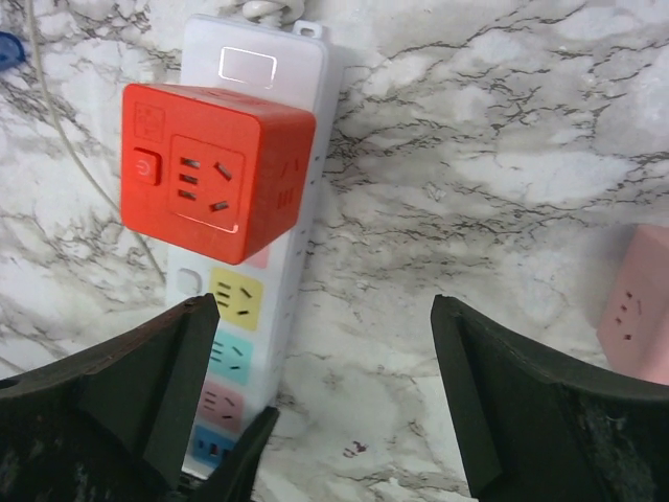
What is the depth value of pixel <555, 318> (centimeters)? Roughly is fine. Return JSON. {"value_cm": 21}
Pixel <346, 355> — depth (centimeters)? Roughly is fine. Return JSON. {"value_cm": 26}
Estimate the real-world distance between pixel <555, 318> and pixel <175, 94>. Give it in centimeters. Roughly is fine. Return JSON. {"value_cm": 21}
What's the distance from my viewpoint to pixel <482, 419> (centimeters)? Roughly is fine. Return JSON. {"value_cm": 10}
How much distance separates the camera from pixel <501, 249> (centimeters)? Roughly is fine. Return JSON. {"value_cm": 21}
